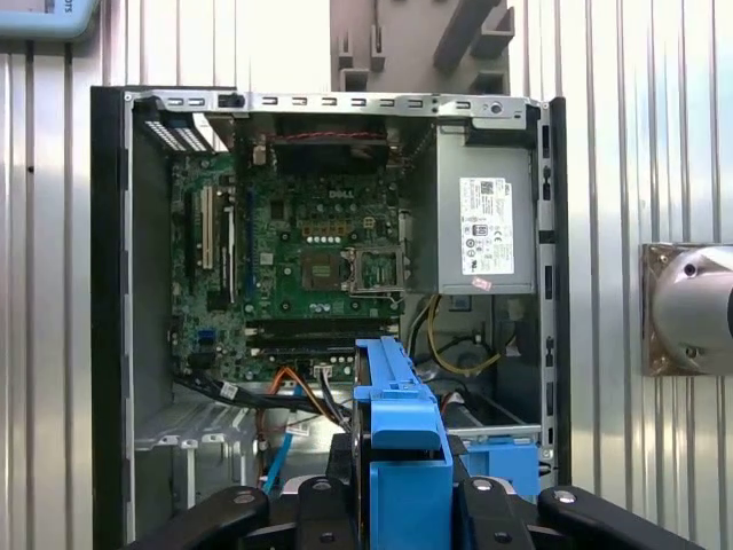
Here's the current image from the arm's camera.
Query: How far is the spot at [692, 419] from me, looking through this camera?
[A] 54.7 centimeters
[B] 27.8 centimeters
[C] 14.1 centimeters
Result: [A]
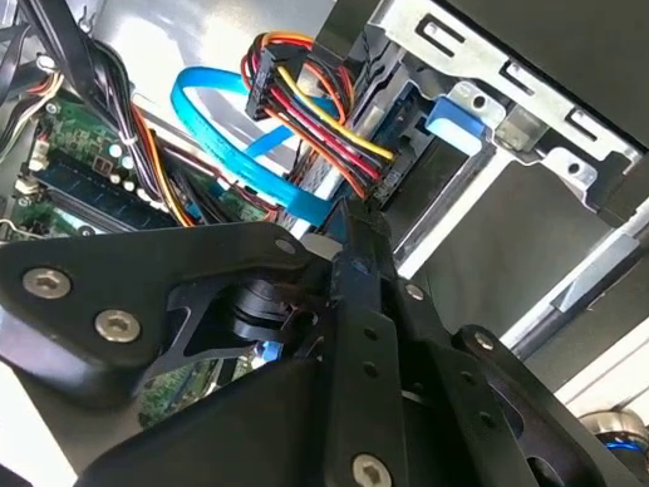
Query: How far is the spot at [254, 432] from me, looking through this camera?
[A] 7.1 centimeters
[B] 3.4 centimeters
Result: [A]
